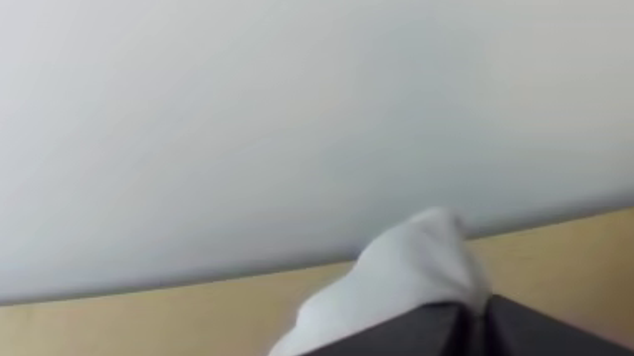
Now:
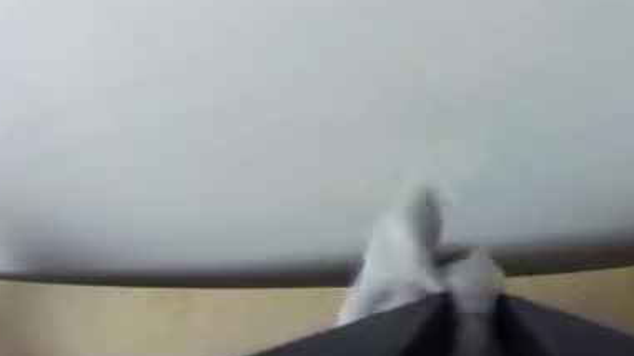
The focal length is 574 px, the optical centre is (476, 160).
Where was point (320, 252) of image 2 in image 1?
[116, 279]
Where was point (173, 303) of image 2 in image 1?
[26, 313]
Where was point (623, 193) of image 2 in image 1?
[282, 236]
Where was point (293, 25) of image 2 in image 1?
[103, 138]
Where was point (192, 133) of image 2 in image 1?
[45, 197]
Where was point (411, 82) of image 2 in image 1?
[161, 170]
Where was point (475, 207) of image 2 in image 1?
[201, 245]
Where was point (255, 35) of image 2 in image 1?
[84, 142]
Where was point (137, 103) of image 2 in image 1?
[14, 177]
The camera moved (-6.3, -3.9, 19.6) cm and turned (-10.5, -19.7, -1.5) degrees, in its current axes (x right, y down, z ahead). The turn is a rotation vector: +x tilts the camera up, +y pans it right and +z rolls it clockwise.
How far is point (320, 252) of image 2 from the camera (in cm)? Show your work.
Match in image 1: (116, 279)
Lens distortion: too large to triangulate
Estimated depth ~ 30.2 cm
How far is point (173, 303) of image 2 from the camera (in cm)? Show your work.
Match in image 1: (26, 313)
Lens distortion: too large to triangulate
Estimated depth ~ 28.7 cm
